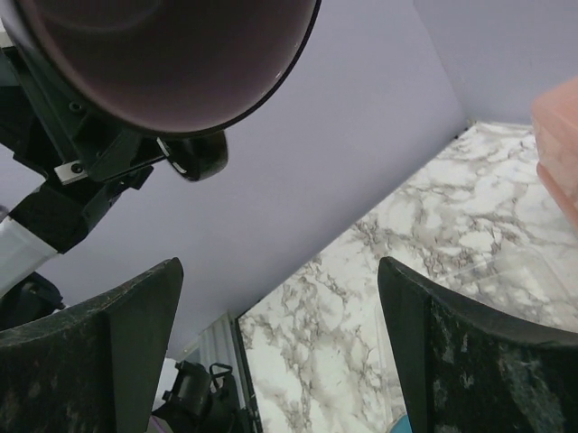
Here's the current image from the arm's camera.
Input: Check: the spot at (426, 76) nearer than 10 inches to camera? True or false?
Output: false
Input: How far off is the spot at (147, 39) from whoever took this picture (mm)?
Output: Approximately 132 millimeters.
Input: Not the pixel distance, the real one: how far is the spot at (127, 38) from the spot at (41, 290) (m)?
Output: Around 0.454 meters, point to point.
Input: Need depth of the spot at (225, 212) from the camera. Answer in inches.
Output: It's 30.1 inches away.
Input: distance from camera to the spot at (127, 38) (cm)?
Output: 12.9 centimeters.
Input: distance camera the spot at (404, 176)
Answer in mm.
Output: Its depth is about 857 millimeters.
